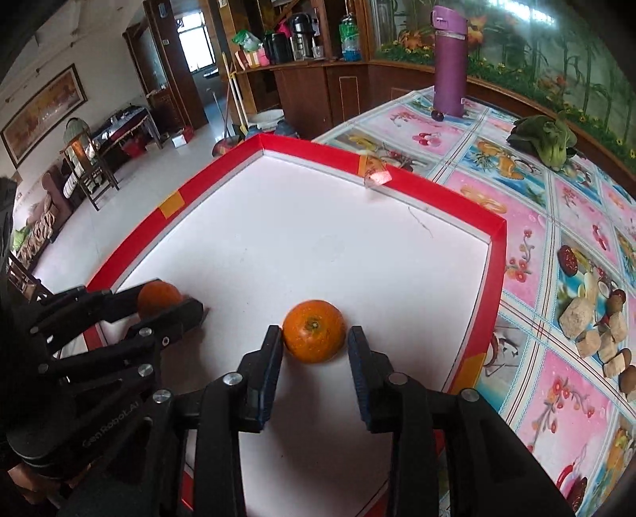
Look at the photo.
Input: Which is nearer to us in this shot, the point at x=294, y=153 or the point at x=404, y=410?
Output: The point at x=404, y=410
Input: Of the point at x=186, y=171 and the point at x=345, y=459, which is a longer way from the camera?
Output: The point at x=186, y=171
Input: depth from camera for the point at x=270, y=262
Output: About 16.9 cm
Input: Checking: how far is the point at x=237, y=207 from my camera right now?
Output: About 20.7 cm
